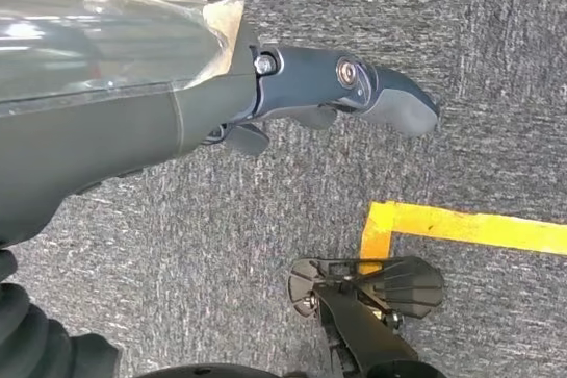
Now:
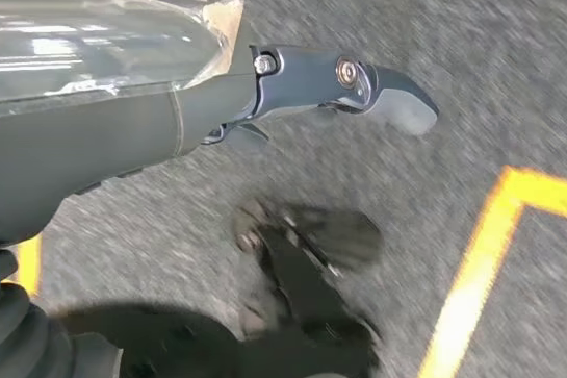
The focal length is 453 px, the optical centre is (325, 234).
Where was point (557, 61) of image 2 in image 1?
out of view
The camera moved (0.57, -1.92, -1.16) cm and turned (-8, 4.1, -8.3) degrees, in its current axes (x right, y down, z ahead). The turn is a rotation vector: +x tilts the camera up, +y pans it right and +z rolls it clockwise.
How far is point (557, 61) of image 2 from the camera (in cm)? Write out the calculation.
In image 1: out of view, so can't triangulate
Estimated depth: about 45.2 cm
